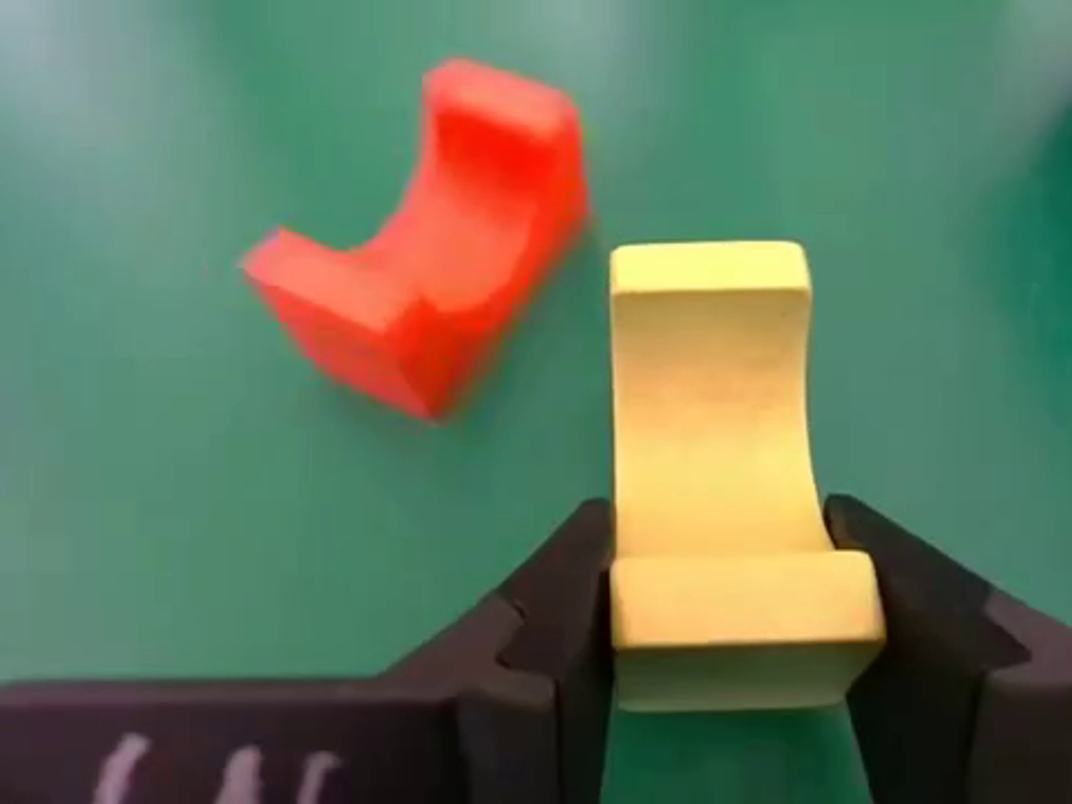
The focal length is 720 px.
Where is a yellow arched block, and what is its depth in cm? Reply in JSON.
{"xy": [715, 445], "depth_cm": 10.3}
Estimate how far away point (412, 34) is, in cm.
20.6
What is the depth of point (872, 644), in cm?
7.8
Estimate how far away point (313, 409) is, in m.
0.146
